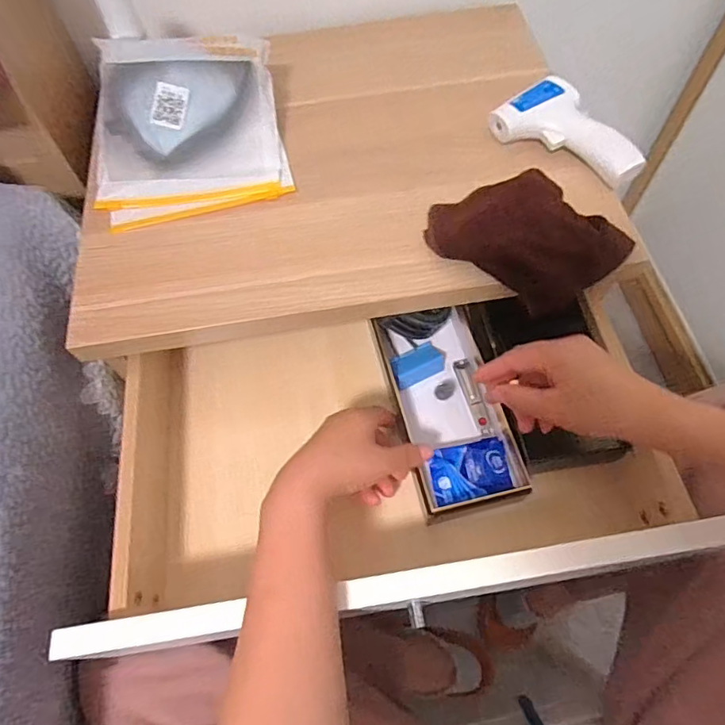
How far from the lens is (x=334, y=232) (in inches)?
18.96

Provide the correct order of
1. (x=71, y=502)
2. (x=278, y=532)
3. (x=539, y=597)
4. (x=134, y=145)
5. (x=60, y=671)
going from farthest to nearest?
(x=539, y=597) > (x=134, y=145) > (x=71, y=502) > (x=60, y=671) > (x=278, y=532)

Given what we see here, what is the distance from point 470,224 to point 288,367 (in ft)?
0.761

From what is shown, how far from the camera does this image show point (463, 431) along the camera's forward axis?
501 mm

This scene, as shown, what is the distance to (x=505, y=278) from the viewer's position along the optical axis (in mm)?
442

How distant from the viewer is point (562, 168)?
1.612ft

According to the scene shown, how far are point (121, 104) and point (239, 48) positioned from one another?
4.82 inches

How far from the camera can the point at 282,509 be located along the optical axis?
1.129 ft

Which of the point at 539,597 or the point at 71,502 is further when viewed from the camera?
the point at 539,597

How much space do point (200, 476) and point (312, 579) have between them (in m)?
0.208

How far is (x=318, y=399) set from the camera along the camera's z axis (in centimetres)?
53.6

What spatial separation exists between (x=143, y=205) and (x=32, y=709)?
1.348 feet

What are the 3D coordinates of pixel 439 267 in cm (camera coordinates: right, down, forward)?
(6.7, -8.2, 45.2)

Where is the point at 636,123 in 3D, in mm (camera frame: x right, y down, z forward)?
(472, -412, 895)

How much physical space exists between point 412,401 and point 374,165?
237 millimetres

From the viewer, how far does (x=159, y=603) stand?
0.415m

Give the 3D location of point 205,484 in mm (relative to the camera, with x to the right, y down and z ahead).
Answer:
(-148, 115, 490)

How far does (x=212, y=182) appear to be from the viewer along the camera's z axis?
50.2cm

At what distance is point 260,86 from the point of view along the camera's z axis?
19.81 inches

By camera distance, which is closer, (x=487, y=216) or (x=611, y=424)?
(x=611, y=424)

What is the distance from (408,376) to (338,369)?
7.5 cm

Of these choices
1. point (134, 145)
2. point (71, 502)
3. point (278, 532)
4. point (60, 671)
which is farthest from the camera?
point (134, 145)

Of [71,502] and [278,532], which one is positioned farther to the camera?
[71,502]
